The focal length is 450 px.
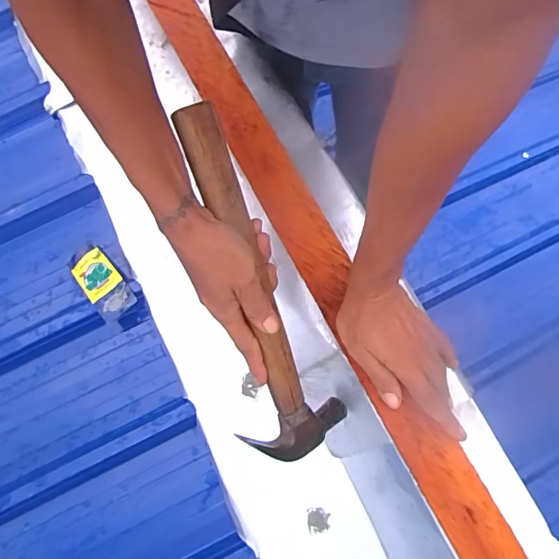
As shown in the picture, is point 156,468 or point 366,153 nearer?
point 366,153

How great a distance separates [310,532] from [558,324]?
1019mm

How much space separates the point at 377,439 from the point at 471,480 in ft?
0.33

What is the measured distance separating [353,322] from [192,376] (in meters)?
0.43

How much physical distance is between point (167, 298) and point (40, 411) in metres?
0.30

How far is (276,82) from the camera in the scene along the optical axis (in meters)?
0.58

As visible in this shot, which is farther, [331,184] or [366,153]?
[366,153]

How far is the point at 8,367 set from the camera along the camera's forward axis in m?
0.81

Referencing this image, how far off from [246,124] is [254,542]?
626 mm

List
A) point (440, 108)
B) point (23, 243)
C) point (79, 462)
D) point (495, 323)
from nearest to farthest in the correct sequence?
1. point (440, 108)
2. point (79, 462)
3. point (23, 243)
4. point (495, 323)

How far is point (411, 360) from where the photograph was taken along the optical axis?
413 mm

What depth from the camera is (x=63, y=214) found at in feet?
2.93

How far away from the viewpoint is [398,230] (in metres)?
0.35

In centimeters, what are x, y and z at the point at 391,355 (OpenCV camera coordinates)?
(10.3, 7.0, 41.2)

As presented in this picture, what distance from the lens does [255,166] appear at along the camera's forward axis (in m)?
0.50

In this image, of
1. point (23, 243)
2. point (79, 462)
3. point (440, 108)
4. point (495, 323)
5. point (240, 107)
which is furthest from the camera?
point (495, 323)

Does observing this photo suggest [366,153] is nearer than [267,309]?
No

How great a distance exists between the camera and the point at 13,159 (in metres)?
0.93

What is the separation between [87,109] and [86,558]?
2.357 ft

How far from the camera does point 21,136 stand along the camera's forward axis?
0.93 meters

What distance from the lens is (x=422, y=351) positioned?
0.42 meters

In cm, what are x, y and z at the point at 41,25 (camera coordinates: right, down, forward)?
(-16.4, -17.4, 30.5)

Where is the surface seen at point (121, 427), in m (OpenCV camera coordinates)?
(-0.276, 0.259, 0.779)
